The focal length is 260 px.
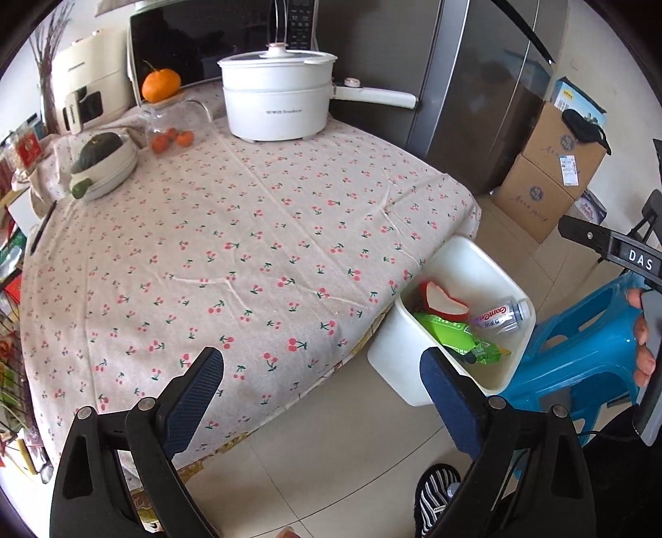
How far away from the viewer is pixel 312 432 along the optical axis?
1.488 feet

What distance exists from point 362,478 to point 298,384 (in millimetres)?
359

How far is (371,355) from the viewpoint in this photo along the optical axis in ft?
1.683

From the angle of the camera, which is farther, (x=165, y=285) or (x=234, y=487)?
(x=234, y=487)

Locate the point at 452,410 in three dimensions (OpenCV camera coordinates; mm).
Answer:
(46, 47, 74)

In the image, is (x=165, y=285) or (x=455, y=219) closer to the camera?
(x=165, y=285)

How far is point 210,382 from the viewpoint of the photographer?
0.093 meters

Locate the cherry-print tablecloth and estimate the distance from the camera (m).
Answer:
(231,248), 0.297 m

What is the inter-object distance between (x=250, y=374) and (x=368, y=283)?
0.159 m

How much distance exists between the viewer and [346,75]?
57.8cm

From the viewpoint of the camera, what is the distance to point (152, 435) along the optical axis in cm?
5.0

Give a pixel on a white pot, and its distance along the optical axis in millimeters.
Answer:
[277,99], 367 millimeters

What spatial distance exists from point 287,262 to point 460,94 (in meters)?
0.598

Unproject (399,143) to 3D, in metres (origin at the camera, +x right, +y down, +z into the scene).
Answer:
(0.209, -0.379, 0.613)

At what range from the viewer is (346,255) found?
30.4 cm

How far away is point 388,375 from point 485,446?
48.4 centimetres

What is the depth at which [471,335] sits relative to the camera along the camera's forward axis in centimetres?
27.2

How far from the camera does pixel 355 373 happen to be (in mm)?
531

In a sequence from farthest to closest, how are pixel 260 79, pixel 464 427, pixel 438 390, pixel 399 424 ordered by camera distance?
pixel 399 424 → pixel 260 79 → pixel 438 390 → pixel 464 427
